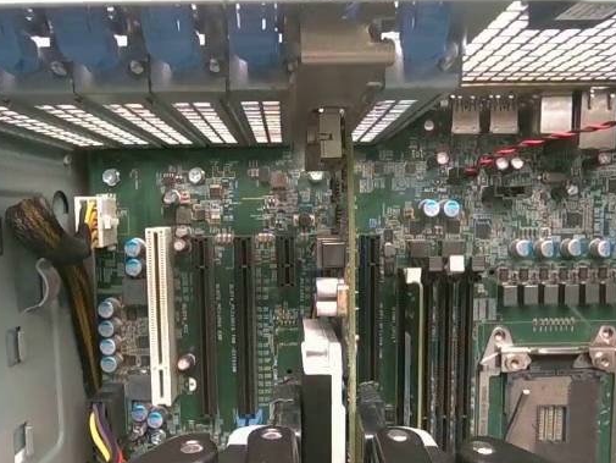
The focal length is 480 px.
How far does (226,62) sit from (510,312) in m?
0.19

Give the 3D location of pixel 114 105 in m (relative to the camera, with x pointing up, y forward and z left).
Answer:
(0.038, 0.144, 0.058)

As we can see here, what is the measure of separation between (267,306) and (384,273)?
2.39 inches

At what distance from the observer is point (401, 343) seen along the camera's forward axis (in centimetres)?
24.1

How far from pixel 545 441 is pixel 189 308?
0.643 feet

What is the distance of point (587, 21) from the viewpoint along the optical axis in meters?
0.11

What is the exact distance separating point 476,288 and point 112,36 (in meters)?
0.20

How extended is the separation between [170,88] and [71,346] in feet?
0.50

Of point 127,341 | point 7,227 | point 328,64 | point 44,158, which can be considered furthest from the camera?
point 127,341

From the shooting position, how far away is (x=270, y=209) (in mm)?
238

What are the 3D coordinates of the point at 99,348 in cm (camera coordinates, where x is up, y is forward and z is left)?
(-5.8, 23.3, 10.4)

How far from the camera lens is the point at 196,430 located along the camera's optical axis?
0.24 m

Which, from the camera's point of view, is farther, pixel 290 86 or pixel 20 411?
pixel 20 411

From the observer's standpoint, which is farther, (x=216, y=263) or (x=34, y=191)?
(x=216, y=263)

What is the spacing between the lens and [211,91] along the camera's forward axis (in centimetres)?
12.9

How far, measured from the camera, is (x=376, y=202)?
0.24m

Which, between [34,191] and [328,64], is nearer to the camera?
[328,64]

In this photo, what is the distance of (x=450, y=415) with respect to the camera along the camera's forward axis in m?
0.24

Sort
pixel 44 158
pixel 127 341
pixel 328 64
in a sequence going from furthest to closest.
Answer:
pixel 127 341 > pixel 44 158 > pixel 328 64

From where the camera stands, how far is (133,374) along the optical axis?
23.3 cm

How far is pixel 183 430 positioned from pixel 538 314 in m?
0.19

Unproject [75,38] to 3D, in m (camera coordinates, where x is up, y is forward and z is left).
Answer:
(0.046, 0.113, 0.055)

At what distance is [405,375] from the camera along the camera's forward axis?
0.23 m
